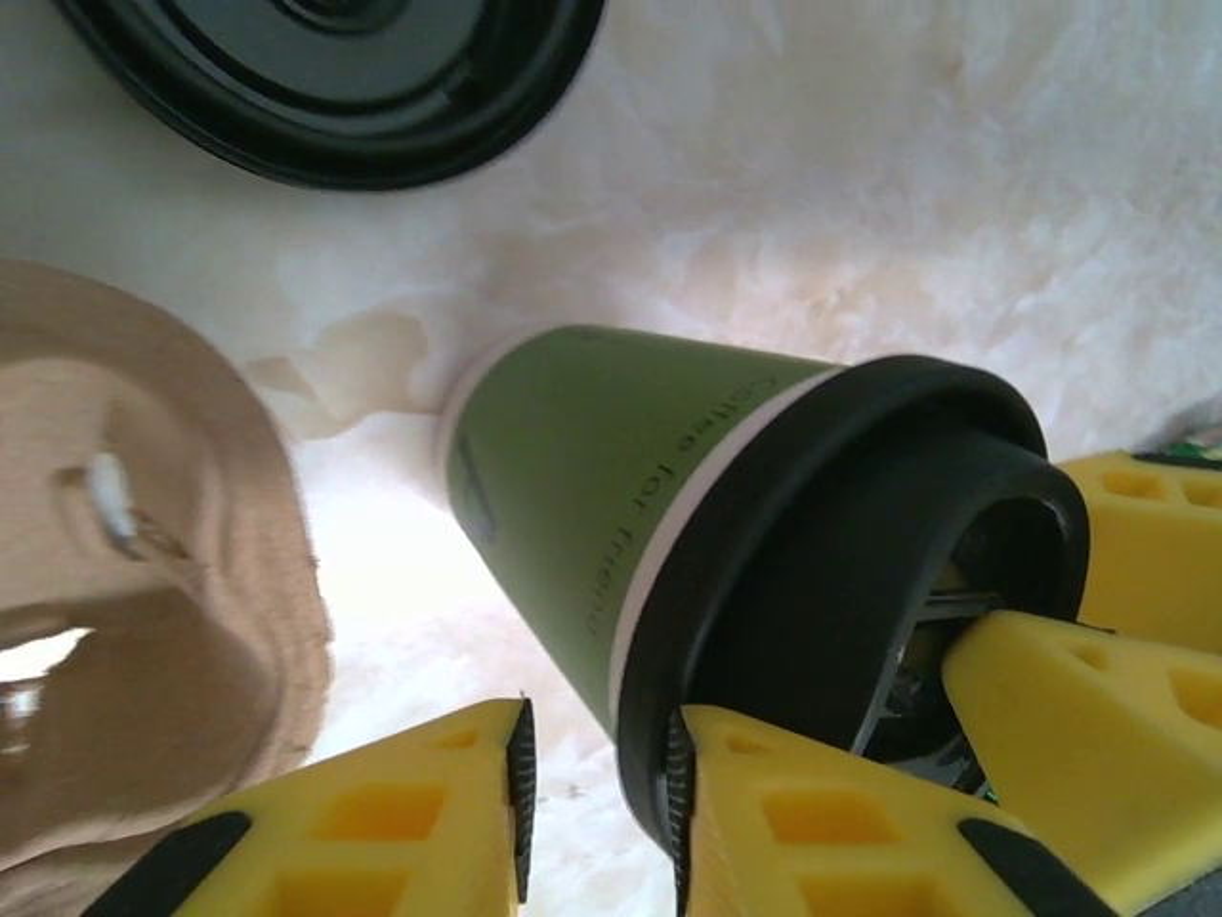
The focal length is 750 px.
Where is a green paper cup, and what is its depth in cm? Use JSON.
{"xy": [728, 526], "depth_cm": 9.5}
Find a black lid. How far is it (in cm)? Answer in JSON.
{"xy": [319, 94], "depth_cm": 12.9}
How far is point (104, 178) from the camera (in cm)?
13.2
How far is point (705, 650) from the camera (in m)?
0.10
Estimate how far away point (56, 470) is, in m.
0.14
